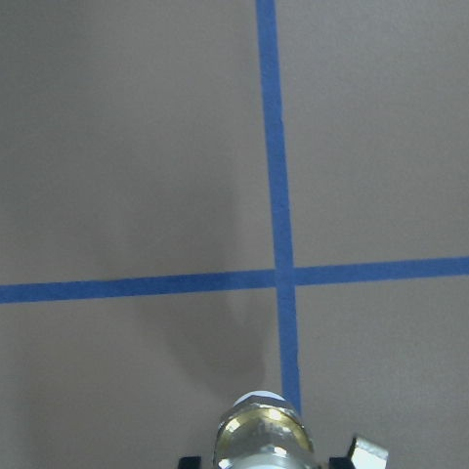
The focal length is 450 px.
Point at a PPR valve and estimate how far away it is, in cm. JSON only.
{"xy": [264, 440], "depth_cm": 17.7}
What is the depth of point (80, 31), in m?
0.239
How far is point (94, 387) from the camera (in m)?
0.250
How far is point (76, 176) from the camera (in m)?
0.243
